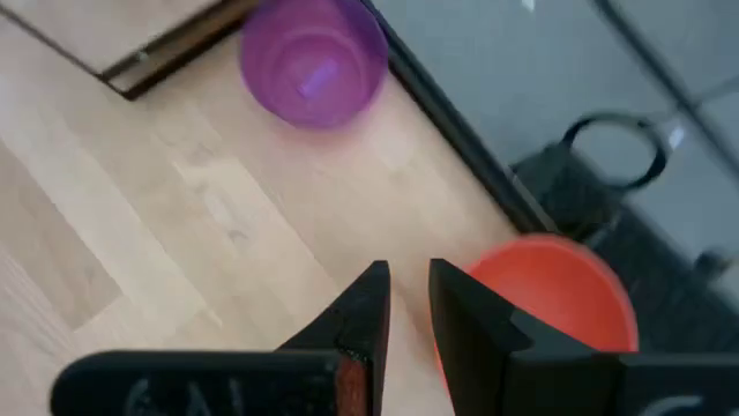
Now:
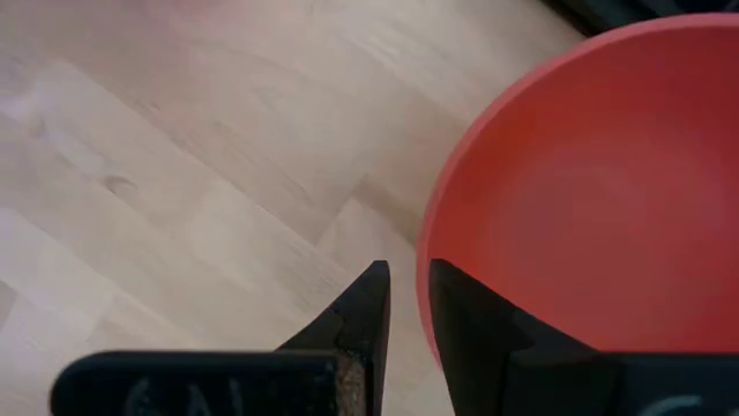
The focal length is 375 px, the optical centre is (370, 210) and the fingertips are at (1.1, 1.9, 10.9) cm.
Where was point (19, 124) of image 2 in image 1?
[186, 182]
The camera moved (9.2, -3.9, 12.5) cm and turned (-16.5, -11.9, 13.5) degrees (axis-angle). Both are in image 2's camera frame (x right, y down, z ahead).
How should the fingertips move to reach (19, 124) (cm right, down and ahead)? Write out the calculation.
Match in image 1: (186, 182)
Lens distortion: small
Without the rotation = (186, 182) rotated by (16.5, 11.9, -13.5) degrees = (255, 110)
Shift in x = 255 - 19 = 236 px
Pixels from centre = 255 - 370 = -115 px
Depth = (focal length · move right - pixels from centre · move ahead) / shift = (375 · 9.2 - (-115) · 12.5) / 236 = (3450 - (-1437.5)) / 236 = 4887.5 / 236 = 20.7 cm
Right of the camera ≈ -19.6 cm
Down from the camera ≈ -4.8 cm
From the fingertips = (right, down, depth) - fingertips = (-19.6, -4.8, 20.7) - (1.1, 1.9, 10.9) = (-20.7, -6.7, 9.8) cm
Would closing now pinch that exact spot? no
